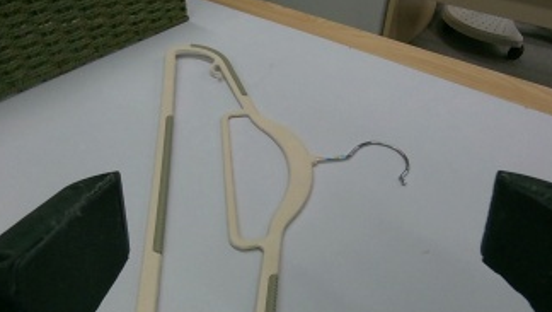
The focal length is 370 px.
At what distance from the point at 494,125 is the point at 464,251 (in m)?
0.16

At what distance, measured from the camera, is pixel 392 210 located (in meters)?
0.27

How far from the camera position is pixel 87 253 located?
73 mm

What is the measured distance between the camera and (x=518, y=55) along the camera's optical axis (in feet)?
5.47

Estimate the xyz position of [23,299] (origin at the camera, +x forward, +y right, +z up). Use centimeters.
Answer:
(5.6, -3.9, -2.2)

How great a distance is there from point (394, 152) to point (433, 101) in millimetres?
95

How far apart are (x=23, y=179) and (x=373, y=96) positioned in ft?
1.07

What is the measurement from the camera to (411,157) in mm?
314

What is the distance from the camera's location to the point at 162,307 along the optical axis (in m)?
0.22

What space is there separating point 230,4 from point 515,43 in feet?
5.03

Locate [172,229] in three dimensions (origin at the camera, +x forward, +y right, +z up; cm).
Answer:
(25.9, -7.3, -5.2)

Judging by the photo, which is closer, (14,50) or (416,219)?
(416,219)

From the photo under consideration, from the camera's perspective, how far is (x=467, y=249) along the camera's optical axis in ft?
0.81

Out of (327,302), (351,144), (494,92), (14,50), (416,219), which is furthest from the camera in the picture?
(494,92)

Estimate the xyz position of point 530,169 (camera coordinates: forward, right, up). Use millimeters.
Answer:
(304, 208, -11)

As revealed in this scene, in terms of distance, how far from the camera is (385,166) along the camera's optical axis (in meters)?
0.31

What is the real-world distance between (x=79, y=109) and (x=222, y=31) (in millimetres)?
216

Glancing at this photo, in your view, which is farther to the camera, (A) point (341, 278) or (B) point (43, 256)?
(A) point (341, 278)

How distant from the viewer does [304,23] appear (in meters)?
0.56

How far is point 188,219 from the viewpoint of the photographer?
0.27 meters

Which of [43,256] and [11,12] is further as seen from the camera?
[11,12]

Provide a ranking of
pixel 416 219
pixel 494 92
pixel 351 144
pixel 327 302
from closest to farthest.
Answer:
pixel 327 302, pixel 416 219, pixel 351 144, pixel 494 92

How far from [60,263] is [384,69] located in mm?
409
